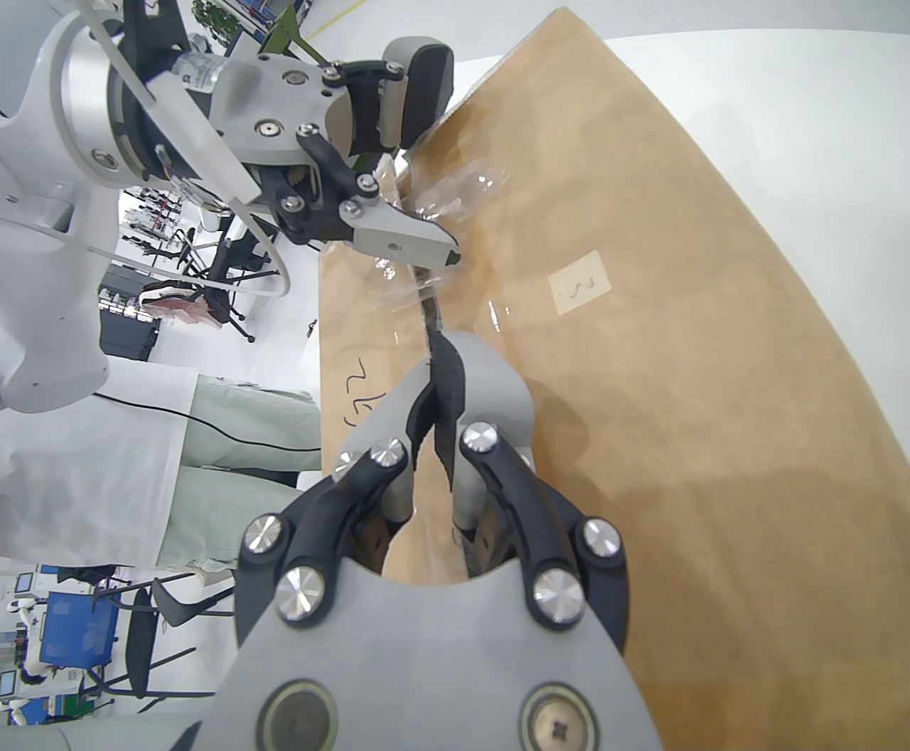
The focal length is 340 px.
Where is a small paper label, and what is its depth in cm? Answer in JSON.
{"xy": [583, 280], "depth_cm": 12.2}
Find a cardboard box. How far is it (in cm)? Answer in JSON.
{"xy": [706, 413], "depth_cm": 8.9}
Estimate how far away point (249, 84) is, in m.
0.14
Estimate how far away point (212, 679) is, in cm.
179.7
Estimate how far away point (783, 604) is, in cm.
6.9
